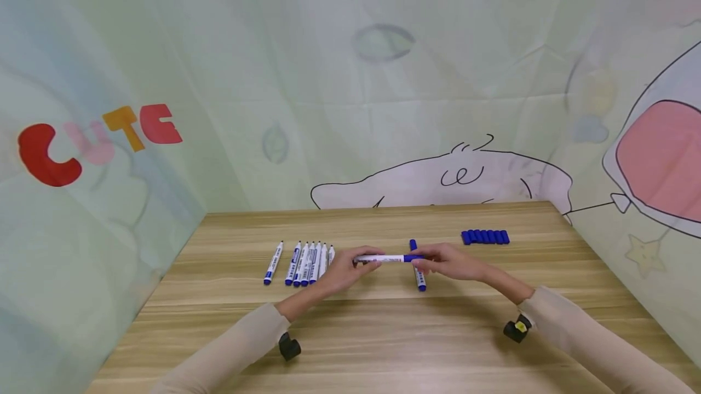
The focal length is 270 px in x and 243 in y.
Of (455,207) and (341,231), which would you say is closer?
(341,231)

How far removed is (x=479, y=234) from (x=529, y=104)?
1.137 ft

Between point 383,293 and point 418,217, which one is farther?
point 418,217

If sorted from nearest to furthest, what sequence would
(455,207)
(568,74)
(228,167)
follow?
(568,74), (228,167), (455,207)

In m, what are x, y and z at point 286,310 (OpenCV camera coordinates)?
(-0.118, 0.197, 0.421)

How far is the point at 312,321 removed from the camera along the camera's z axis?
0.508 metres

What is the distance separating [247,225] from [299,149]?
0.274 meters

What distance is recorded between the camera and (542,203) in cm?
75.5

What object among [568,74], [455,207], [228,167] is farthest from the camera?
[455,207]

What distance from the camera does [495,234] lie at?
0.657 meters

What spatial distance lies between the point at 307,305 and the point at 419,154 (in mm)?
450

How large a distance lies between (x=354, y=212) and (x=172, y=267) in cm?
46.1

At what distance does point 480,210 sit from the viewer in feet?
2.438

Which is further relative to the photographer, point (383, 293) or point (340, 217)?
point (340, 217)

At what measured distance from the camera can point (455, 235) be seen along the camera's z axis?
0.670m

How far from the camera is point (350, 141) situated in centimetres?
62.5

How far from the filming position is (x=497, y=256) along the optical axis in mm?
621

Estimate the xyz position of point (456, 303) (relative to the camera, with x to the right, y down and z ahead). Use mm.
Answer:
(188, 233, 529)

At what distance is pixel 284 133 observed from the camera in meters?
0.612

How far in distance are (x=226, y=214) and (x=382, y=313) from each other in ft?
1.694

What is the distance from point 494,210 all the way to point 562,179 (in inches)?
7.16

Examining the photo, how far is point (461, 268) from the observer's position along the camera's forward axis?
456 millimetres

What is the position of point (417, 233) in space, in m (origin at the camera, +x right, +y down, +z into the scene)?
(0.142, 0.103, 0.678)
